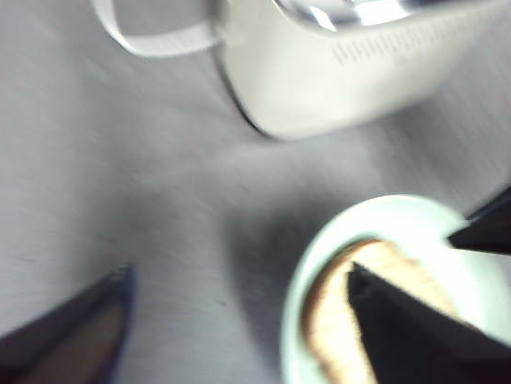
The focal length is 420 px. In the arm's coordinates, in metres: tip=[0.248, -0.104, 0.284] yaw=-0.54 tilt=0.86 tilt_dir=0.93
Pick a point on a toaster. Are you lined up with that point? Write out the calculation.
Toaster: pixel (330, 48)
Going straight down, the gripper lands at: (206, 369)
Gap right in the image ~ 0.084 m
Gap up in the image ~ 0.218 m
Image right, in the arm's axes = (cos(yaw), sin(yaw)) = (cos(-0.54), sin(-0.54)) = (0.858, -0.514)
Image up, in the arm's axes = (-sin(yaw), cos(yaw)) = (0.514, 0.858)
Move = gap right * image right + gap up * image up = 0.084 * (0.858, -0.514) + 0.218 * (0.514, 0.858) = (0.184, 0.144) m
New position = tip + move = (0.248, -0.104) + (0.184, 0.144) = (0.432, 0.040) m
Length of the move = sqrt(0.184**2 + 0.144**2) = 0.234 m
Lined up (within 0.02 m)? 0.234 >= 0.02, so no
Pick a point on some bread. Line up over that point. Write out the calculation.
Bread: pixel (330, 325)
Going straight down, the gripper lands at: (206, 369)
Gap right in the image ~ 0.067 m
Gap up in the image ~ 0.010 m
Image right, in the arm's axes = (cos(yaw), sin(yaw)) = (cos(-0.54), sin(-0.54)) = (0.858, -0.514)
Image up, in the arm's axes = (-sin(yaw), cos(yaw)) = (0.514, 0.858)
Move = gap right * image right + gap up * image up = 0.067 * (0.858, -0.514) + 0.010 * (0.514, 0.858) = (0.063, -0.026) m
New position = tip + move = (0.248, -0.104) + (0.063, -0.026) = (0.311, -0.130) m
Length of the move = sqrt(0.063**2 + (-0.026)**2) = 0.068 m
Lined up to begin with (within 0.02 m)? 0.068 >= 0.02, so no
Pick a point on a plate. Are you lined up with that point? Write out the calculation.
Plate: pixel (415, 223)
Going straight down, the gripper lands at: (206, 369)
Gap right in the image ~ 0.142 m
Gap up in the image ~ 0.085 m
Image right, in the arm's axes = (cos(yaw), sin(yaw)) = (cos(-0.54), sin(-0.54)) = (0.858, -0.514)
Image up, in the arm's axes = (-sin(yaw), cos(yaw)) = (0.514, 0.858)
Move = gap right * image right + gap up * image up = 0.142 * (0.858, -0.514) + 0.085 * (0.514, 0.858) = (0.166, 0.000) m
New position = tip + move = (0.248, -0.104) + (0.166, 0.000) = (0.414, -0.104) m
Length of the move = sqrt(0.166**2 + 0.000**2) = 0.166 m
Lined up (within 0.02 m)? 0.166 >= 0.02, so no
